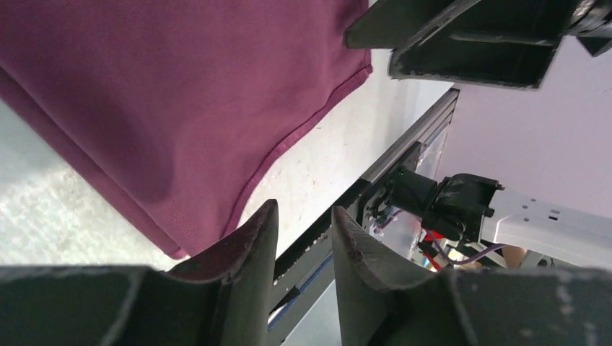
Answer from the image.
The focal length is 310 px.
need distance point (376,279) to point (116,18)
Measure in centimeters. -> 13.3
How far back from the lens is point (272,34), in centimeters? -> 18.9
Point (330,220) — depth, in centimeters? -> 37.9
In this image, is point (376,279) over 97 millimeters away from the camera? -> no
